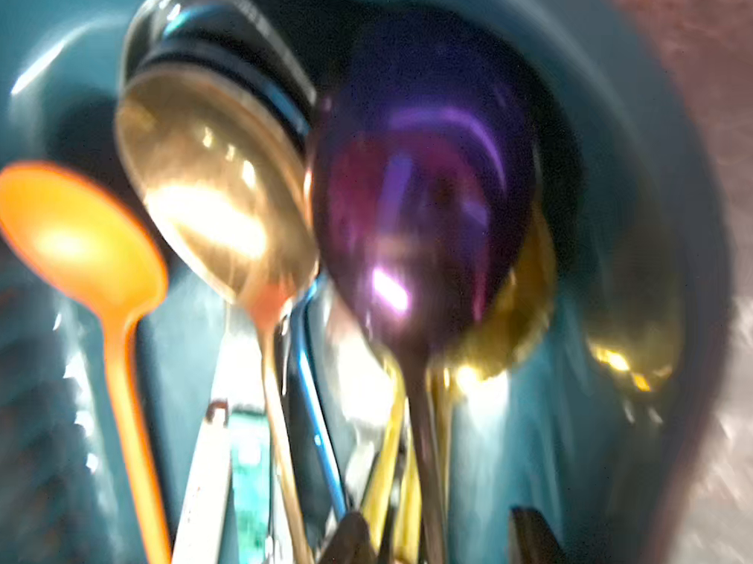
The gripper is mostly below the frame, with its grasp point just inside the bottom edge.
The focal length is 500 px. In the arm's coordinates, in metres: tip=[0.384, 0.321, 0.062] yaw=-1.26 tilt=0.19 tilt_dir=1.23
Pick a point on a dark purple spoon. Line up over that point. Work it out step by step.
Dark purple spoon: at (419, 144)
Where the gripper would land: (464, 403)
Gap right in the image ≈ -0.005 m
Gap up in the image ≈ 0.068 m
Image right, in the arm's axes = (cos(yaw), sin(yaw)) = (cos(-1.26), sin(-1.26)) = (0.306, -0.952)
Image up, in the arm's axes = (-sin(yaw), cos(yaw)) = (0.952, 0.306)
Move = gap right × image right + gap up × image up = -0.005 × (0.306, -0.952) + 0.068 × (0.952, 0.306) = (0.063, 0.026) m
New position = tip + move = (0.384, 0.321) + (0.063, 0.026) = (0.447, 0.347) m
Length of the move = √(0.063² + 0.026²) = 0.068 m
Lined up before the move (within 0.02 m)? 0.068 ≥ 0.02, so no
